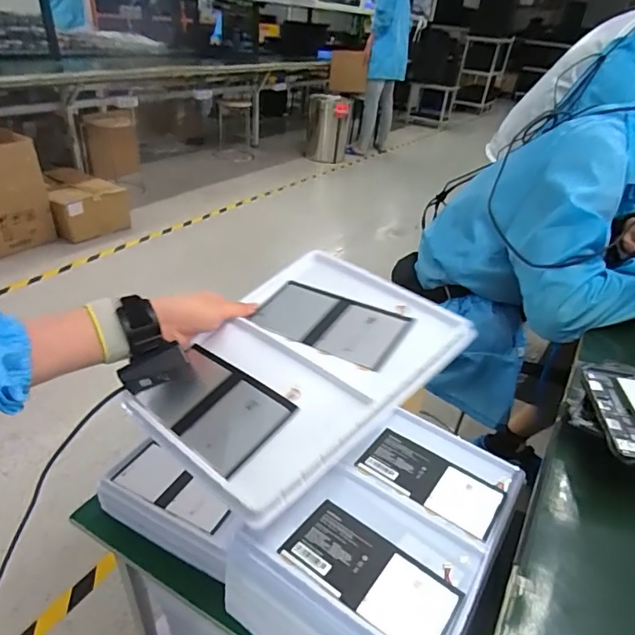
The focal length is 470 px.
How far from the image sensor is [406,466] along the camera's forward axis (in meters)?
0.600

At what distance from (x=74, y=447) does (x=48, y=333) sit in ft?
3.302

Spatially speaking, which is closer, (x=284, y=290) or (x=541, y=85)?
(x=284, y=290)

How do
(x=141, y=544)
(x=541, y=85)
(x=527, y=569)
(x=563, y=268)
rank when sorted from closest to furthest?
(x=527, y=569) < (x=141, y=544) < (x=563, y=268) < (x=541, y=85)

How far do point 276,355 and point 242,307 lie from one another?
0.082m

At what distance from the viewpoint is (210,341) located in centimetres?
56.7

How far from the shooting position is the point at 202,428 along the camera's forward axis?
0.444 meters

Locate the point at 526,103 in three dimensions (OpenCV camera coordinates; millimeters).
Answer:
(954, -958, 2379)

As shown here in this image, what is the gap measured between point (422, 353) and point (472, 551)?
0.227m

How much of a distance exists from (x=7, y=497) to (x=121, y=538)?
2.951 ft

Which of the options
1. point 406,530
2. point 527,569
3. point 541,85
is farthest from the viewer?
point 541,85

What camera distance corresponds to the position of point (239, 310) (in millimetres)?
565

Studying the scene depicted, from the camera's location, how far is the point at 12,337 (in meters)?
0.410

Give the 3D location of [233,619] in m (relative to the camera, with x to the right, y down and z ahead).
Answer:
(-0.103, 0.371, 0.531)

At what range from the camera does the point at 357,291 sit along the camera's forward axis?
1.947 ft

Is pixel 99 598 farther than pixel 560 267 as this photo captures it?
Yes

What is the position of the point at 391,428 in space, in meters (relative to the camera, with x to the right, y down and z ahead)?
(0.103, 0.161, 0.655)

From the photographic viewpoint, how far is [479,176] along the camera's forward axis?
3.506ft

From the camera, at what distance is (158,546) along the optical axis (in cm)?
60.6

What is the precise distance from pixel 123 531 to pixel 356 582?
1.181ft

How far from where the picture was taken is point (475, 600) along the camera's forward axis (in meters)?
0.447

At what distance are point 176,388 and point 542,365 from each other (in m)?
0.835
